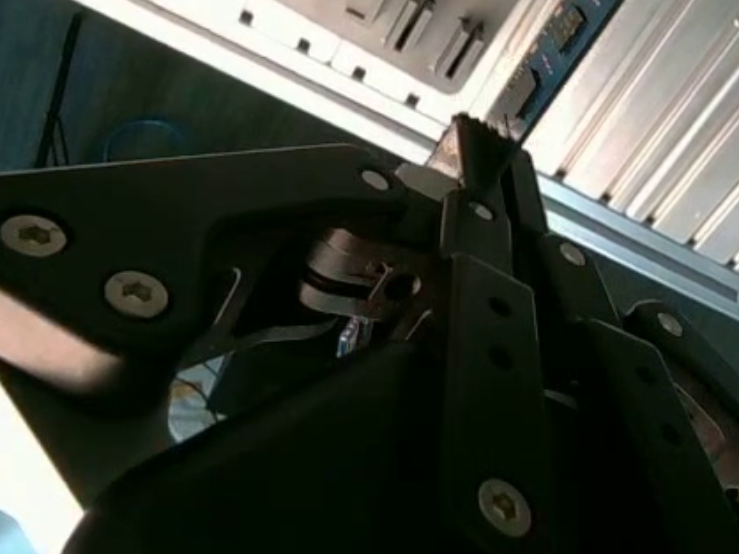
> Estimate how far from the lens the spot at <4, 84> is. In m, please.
1.392
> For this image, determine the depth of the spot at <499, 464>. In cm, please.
7.3
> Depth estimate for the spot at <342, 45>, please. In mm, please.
448
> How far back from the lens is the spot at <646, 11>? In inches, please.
16.3
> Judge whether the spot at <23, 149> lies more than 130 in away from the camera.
no
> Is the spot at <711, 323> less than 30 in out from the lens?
no
